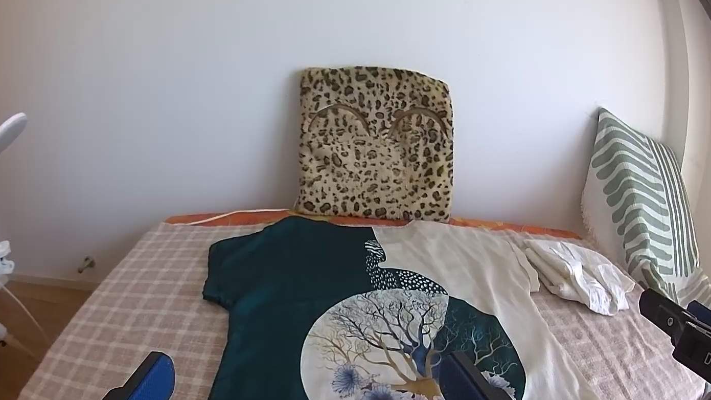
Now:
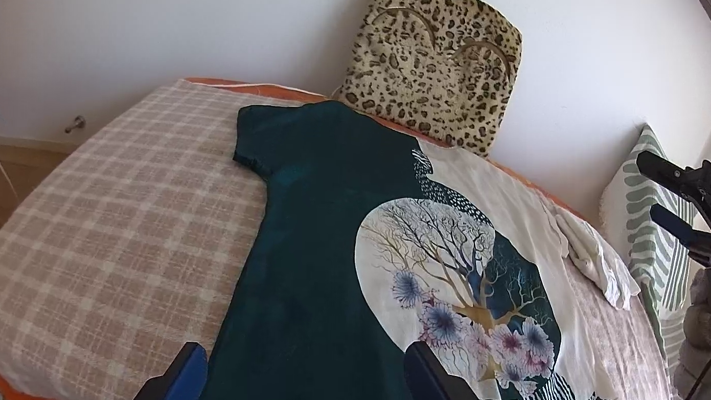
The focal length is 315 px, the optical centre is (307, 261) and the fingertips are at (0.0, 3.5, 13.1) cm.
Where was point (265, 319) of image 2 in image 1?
out of view
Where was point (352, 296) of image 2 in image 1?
[297, 396]
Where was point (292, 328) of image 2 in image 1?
out of view
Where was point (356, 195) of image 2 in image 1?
[307, 306]
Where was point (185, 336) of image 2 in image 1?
out of view
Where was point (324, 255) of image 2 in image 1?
[274, 367]
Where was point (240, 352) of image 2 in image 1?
out of view
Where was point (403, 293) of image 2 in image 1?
[342, 385]
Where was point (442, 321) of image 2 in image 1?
out of view
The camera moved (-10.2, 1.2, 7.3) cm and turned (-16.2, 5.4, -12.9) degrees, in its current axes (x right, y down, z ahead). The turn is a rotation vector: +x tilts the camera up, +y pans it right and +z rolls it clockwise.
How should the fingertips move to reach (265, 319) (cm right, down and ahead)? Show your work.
Match in image 1: out of view, so can't triangulate
Estimated depth ≈ 23.3 cm
Right of the camera = (x - centre x) × depth / focal length = (265 - 307) × 23.3 / 315 = -3.1 cm
Down from the camera = (y - centre y) × depth / focal length = (319 - 261) × 23.3 / 315 = 4.3 cm
From the fingertips = (right, down, depth) - fingertips = (-3.1, 4.3, 23.3) - (0.0, 3.5, 13.1) = (-3.1, 0.8, 10.2) cm
Between the fingers? no
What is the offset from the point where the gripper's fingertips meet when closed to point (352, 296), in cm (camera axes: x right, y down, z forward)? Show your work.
Match in image 1: (297, 396)
Lens distortion: small
With the camera's turn undone = (297, 396) rotated by (16.2, -5.4, 12.9) degrees = (250, 293)
Parallax in x = 250 - 352 = -102 px
Pixels from centre = 250 - 307 = -57 px
Depth = (focal length × move right - pixels from centre × move ahead) / parallax = (315 × (-10.2) - (-57) × 7.3) / (-102) = (-3213 - (-416.1)) / (-102) = -2796.9 / (-102) = 27.4 cm
Right of the camera = (x - centre x) × depth / focal length = (352 - 307) × 27.4 / 315 = 3.9 cm
Down from the camera = (y - centre y) × depth / focal length = (296 - 261) × 27.4 / 315 = 3.0 cm
From the fingertips = (right, down, depth) - fingertips = (3.9, 3.0, 27.4) - (0.0, 3.5, 13.1) = (3.9, -0.5, 14.3) cm
Between the fingers? no
